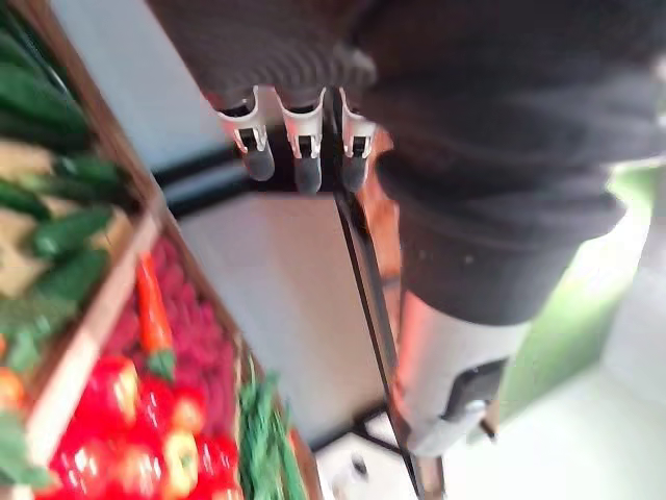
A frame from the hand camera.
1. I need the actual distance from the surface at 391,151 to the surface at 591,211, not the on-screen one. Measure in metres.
About 0.04 m.
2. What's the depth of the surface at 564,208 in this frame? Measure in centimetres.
About 6 cm from the camera.
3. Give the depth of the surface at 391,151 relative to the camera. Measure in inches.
Maybe 3 in.
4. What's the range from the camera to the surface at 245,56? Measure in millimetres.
That's 69 mm.
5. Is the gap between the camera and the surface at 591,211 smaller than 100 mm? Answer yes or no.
yes
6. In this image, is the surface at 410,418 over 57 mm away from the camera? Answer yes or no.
yes
